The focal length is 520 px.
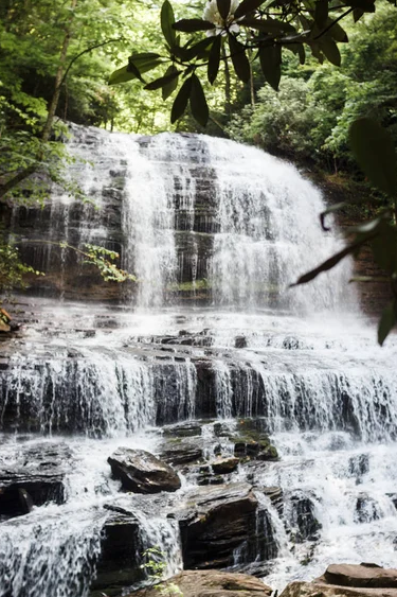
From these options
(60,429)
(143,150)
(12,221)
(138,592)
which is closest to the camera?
(138,592)

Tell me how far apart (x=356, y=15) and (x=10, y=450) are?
21.1 ft

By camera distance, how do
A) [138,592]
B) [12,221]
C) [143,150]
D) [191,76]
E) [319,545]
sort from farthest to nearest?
1. [143,150]
2. [12,221]
3. [319,545]
4. [138,592]
5. [191,76]

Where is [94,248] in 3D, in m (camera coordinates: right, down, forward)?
(-1.52, -0.73, 7.65)

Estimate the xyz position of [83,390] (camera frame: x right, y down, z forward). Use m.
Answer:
(-1.70, 1.36, 7.67)

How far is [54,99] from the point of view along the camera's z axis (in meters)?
7.46

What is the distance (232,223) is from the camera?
15.3m

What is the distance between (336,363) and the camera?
925 centimetres

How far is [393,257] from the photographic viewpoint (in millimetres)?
556

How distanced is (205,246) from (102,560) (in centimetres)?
1035

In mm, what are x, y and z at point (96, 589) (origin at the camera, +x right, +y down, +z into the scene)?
(-957, 2731, 4906)

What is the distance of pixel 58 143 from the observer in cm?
699

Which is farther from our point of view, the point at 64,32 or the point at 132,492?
the point at 64,32

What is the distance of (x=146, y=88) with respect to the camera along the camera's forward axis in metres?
1.18

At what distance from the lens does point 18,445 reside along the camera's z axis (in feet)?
22.1

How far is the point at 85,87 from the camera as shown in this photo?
11.8 metres

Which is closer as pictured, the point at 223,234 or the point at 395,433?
the point at 395,433

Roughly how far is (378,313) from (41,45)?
418 inches

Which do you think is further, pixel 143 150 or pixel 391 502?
pixel 143 150

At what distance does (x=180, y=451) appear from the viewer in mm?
6786

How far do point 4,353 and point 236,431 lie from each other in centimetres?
365

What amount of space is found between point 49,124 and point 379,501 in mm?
6652

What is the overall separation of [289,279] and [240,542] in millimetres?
10073
